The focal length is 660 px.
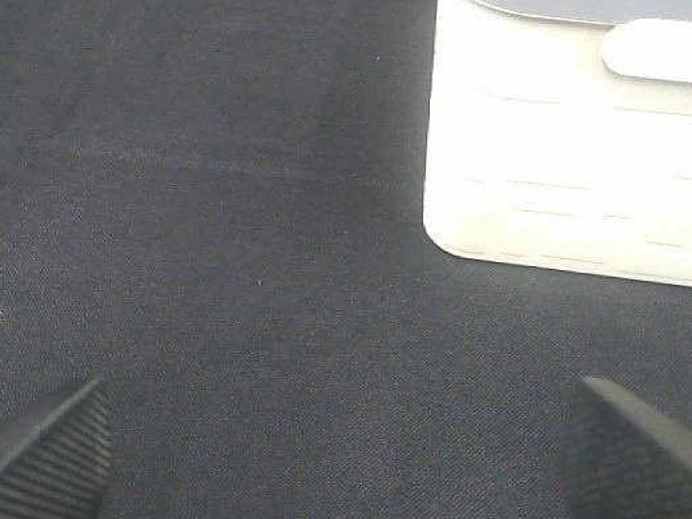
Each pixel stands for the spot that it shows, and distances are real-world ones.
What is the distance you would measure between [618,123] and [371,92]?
0.266 metres

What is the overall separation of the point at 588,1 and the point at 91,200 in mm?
349

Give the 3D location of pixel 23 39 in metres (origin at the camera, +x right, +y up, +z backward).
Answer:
(-0.284, 0.194, -0.586)

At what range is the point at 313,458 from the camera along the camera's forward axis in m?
0.368

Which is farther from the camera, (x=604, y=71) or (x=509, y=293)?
(x=509, y=293)

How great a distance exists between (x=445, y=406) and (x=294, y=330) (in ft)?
0.336

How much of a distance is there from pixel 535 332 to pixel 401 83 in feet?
0.829

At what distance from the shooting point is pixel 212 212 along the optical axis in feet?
1.548

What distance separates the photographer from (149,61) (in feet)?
1.874

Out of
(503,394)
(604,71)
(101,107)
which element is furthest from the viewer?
(101,107)

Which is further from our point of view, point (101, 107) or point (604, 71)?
point (101, 107)

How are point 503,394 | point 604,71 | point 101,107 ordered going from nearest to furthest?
point 604,71 < point 503,394 < point 101,107

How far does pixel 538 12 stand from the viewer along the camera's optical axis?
11.15 inches

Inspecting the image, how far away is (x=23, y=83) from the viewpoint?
21.65 inches

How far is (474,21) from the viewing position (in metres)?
0.298

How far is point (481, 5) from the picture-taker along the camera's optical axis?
0.290 meters

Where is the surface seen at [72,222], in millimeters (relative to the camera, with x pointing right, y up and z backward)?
(-190, 25, -462)

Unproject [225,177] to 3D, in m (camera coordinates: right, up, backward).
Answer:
(-0.089, 0.061, -0.492)

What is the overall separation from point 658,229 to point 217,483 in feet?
0.931

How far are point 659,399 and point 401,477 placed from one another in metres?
0.159

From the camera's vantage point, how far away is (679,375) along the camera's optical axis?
0.404m

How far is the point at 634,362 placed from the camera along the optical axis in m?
0.409

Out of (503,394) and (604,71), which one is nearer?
(604,71)
